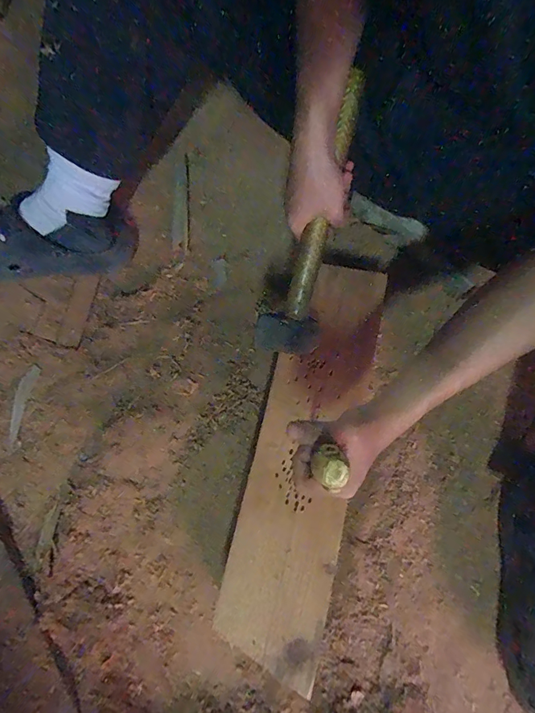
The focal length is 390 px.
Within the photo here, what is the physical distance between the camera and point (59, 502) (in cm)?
53.7

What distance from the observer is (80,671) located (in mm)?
494

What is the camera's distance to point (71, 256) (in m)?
0.579

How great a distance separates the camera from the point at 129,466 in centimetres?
53.5

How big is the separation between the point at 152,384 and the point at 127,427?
2.76 inches

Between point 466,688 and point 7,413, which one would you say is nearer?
point 466,688

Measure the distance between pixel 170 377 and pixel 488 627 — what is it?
53.5 centimetres

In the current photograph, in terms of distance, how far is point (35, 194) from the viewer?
521 mm

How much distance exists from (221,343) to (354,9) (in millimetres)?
400

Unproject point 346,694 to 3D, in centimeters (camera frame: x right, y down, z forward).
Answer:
(9.9, 42.2, 48.7)

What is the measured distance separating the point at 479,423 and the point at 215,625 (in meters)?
0.425

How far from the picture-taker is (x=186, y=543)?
53.7 centimetres

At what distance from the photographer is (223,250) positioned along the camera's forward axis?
64.0 cm

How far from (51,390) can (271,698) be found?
19.98 inches

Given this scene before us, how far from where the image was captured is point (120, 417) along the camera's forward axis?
1.809 ft

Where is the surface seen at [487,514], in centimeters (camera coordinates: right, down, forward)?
(29.6, 21.3, 52.7)

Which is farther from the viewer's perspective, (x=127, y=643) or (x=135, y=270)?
(x=135, y=270)

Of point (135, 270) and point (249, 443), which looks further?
point (135, 270)

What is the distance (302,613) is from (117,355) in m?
0.422

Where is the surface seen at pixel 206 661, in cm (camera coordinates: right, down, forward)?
(-8.1, 40.6, 52.0)

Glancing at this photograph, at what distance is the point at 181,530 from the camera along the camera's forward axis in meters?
0.539
